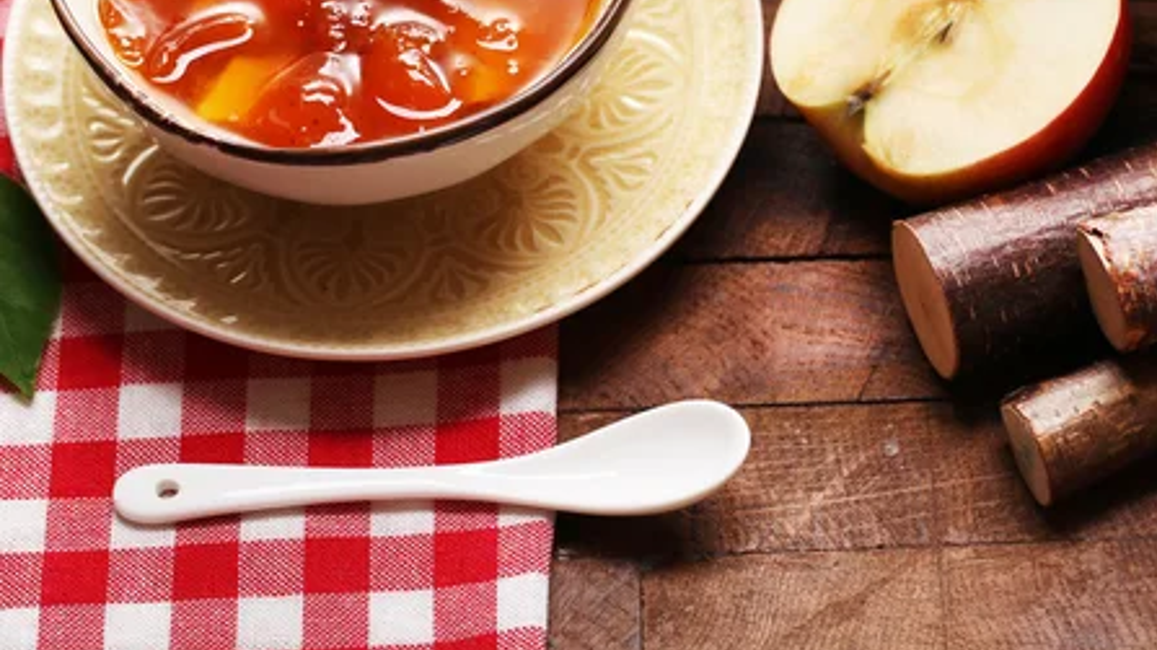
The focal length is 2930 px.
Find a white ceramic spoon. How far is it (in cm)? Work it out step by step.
Pixel: (539, 482)
Opposite edges: (115, 503), (746, 451)
Size in pixels = sqrt((746 - 115)**2 + (503 - 451)**2) = 633 px
Physical size ~ 12.7 cm
Depth = focal length * physical size / size in pixels = 2930 * 12.7 / 633 = 58.8 cm
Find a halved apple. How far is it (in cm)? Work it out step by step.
Pixel: (951, 45)
Opposite edges: (772, 32), (1124, 58)
Size in pixels = sqrt((1124 - 772)**2 + (58 - 32)**2) = 353 px
Physical size ~ 7.4 cm
Depth = focal length * physical size / size in pixels = 2930 * 7.4 / 353 = 61.4 cm
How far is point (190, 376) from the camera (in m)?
0.603
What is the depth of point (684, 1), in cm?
64.7
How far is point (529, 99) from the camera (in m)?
0.567
